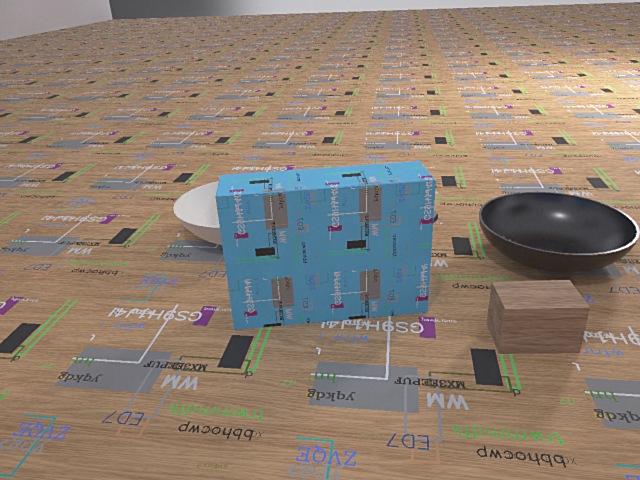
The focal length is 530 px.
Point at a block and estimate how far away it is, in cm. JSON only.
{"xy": [536, 317], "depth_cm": 51.6}
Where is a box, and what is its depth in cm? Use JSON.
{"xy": [327, 243], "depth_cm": 55.3}
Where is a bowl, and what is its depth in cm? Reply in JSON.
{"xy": [557, 231], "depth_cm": 75.4}
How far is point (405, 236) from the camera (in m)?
0.56
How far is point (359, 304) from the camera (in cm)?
59.2
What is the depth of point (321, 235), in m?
0.55
